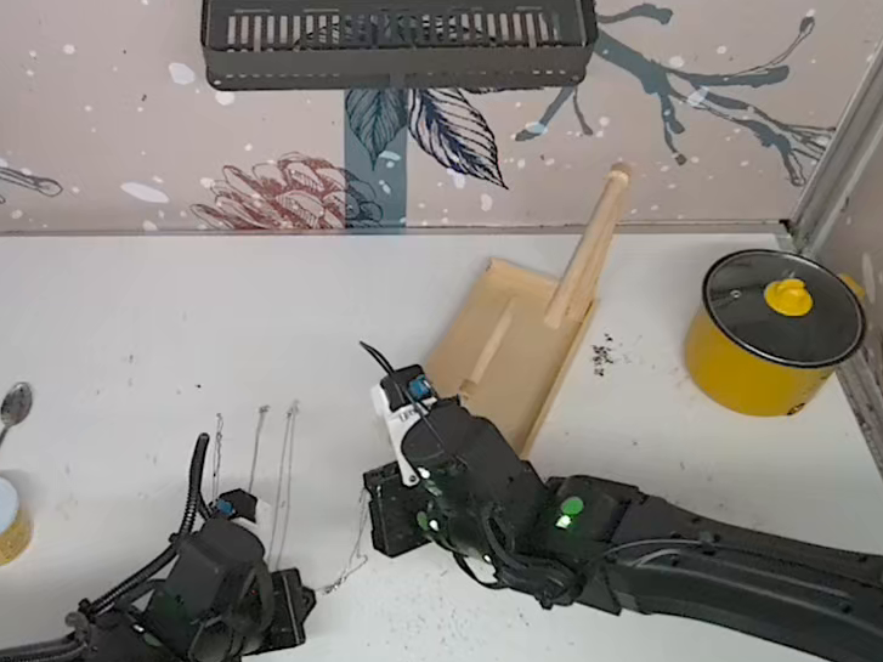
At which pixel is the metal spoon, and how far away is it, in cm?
(16, 402), 104.0 cm
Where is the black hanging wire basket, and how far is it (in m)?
(315, 21), 0.952 m
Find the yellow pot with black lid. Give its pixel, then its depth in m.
(771, 327), 0.971 m
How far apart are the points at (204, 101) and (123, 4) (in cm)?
15.5
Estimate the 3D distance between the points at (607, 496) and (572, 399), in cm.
47.2
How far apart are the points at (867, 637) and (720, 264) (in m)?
0.635
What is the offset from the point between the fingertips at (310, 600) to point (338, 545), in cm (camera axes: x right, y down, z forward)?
2.8, -4.2, 4.9
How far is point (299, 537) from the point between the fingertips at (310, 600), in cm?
8.3
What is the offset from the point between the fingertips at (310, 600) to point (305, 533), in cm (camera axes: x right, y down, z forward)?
-0.7, -5.0, 6.6
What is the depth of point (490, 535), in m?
0.605
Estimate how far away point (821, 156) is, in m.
1.176
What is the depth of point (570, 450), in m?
1.028
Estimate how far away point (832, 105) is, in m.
1.121
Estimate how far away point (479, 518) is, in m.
0.604
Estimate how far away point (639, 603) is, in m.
0.559
